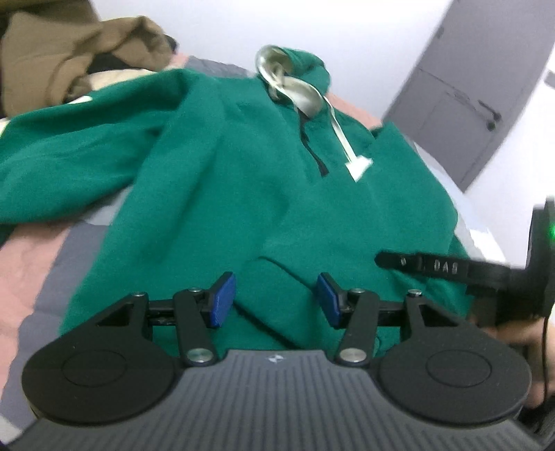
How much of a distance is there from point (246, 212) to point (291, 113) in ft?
1.033

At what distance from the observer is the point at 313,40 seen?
1.360 metres

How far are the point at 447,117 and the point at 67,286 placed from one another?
6.040ft

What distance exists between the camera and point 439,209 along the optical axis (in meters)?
0.375

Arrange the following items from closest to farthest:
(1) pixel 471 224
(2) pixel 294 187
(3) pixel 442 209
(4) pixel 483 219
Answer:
1. (2) pixel 294 187
2. (3) pixel 442 209
3. (1) pixel 471 224
4. (4) pixel 483 219

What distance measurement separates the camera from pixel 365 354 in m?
0.061

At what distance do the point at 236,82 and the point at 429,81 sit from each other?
171.7 cm

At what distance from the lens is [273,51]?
18.77 inches

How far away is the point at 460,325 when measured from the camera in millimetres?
66

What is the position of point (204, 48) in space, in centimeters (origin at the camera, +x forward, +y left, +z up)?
(129.4, 44.9, 106.7)

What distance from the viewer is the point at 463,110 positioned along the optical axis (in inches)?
46.09

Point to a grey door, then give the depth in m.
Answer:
(468, 104), 1.133 m

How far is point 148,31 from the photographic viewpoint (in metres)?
0.386

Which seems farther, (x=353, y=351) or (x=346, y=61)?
(x=346, y=61)

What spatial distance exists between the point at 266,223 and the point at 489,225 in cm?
134.1

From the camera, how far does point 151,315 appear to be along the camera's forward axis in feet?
0.295

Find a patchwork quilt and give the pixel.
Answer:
(38, 264)

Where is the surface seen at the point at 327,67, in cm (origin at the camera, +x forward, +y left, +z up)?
(151.9, -34.3, 105.3)

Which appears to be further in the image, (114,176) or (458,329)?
(114,176)
